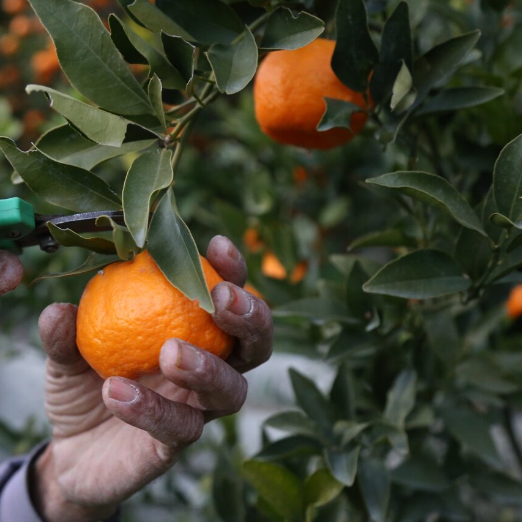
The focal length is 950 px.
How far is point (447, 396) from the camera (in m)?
0.602
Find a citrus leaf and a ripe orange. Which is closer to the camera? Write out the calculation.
Citrus leaf: at (82, 148), depth ~ 47.6 cm
Ripe orange: at (141, 318), depth ~ 43.1 cm
Compare the depths: 43.1 < 47.6
Closer: ripe orange
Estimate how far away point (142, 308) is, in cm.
43.1
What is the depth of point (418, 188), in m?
0.443
